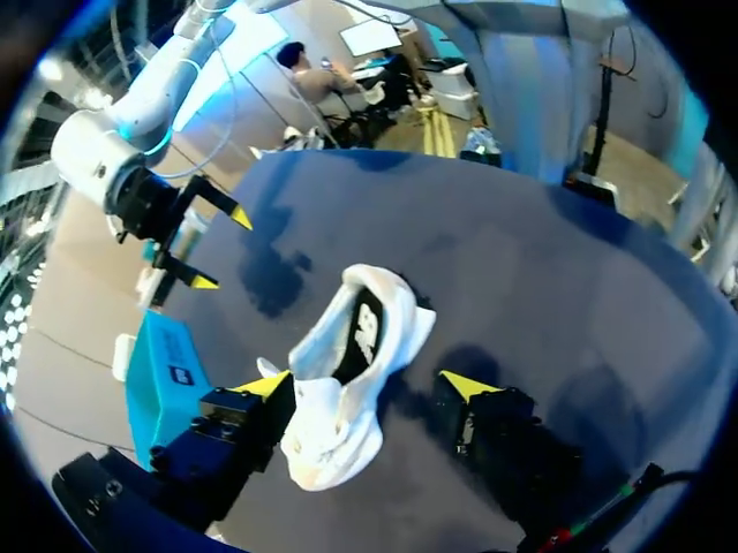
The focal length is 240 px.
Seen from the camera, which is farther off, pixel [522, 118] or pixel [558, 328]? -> pixel [522, 118]
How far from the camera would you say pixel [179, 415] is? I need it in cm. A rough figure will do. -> 29
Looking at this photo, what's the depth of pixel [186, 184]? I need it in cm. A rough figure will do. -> 22
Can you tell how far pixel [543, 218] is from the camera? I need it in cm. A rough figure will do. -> 27
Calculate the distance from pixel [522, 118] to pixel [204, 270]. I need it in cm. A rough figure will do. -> 100
